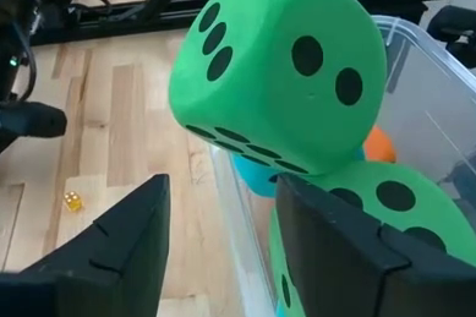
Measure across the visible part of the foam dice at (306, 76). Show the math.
Physical size ≈ 10.1 cm
Endpoints: (192, 26), (379, 109)
Size in pixels = √((379 − 192)² + (109 − 26)²) = 205 px
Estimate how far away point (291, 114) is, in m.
0.16
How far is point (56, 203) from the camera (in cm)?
39.8
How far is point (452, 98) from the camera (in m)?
0.28
